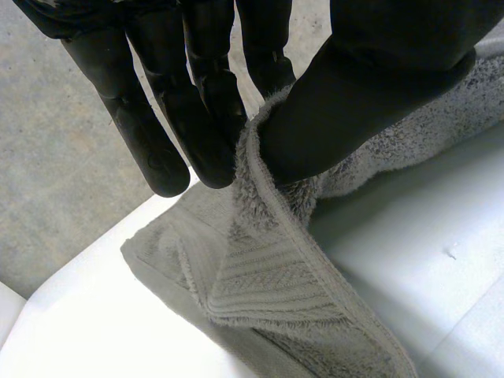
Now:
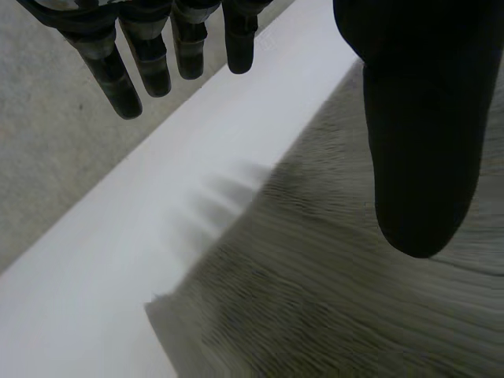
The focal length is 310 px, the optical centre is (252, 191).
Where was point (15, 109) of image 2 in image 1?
[99, 130]
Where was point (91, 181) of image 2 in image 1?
[148, 193]
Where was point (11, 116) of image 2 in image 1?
[95, 135]
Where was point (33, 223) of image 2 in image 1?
[98, 222]
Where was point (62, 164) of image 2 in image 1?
[127, 176]
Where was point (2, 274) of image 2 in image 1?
[70, 261]
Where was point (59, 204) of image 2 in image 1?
[120, 209]
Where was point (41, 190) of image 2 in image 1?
[108, 196]
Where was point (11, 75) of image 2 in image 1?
[100, 104]
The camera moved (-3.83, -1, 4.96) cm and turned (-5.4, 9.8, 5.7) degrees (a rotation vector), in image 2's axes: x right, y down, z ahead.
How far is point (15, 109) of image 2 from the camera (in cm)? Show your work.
Match in image 1: (99, 130)
Lens distortion: small
Without the rotation = (99, 130) rotated by (5.4, -9.8, -5.7) degrees = (14, 111)
Parallax in y = 111 − 109 = 2 px, too small to triangulate
Estimated depth ≈ 42.9 cm
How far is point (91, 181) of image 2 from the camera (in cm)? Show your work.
Match in image 1: (148, 193)
Lens distortion: small
Without the rotation = (148, 193) rotated by (5.4, -9.8, -5.7) degrees = (84, 177)
Parallax in x = 84 − 91 = -7 px, too small to triangulate
Estimated depth ≈ 50.5 cm
